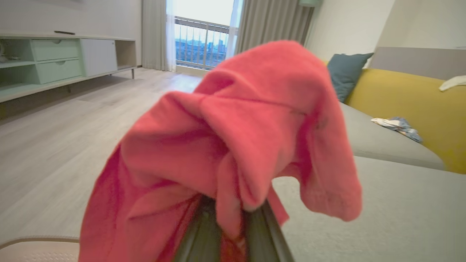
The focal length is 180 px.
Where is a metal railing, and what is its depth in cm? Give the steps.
Pixel: (201, 39)
Endpoints: (195, 67), (203, 21)
Size in the image = √((203 - 195)² + (67 - 21)²) = 47 px
Physical size ≈ 90.4 cm
Depth = focal length × physical size / size in the image = 180 × 90.4 / 47 = 346.2 cm
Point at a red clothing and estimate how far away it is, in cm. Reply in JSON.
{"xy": [241, 133], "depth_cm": 6.9}
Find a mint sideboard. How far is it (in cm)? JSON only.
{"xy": [55, 60], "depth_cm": 125.1}
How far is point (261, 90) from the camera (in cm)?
7.8
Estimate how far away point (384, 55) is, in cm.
160.4
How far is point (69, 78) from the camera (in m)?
1.407
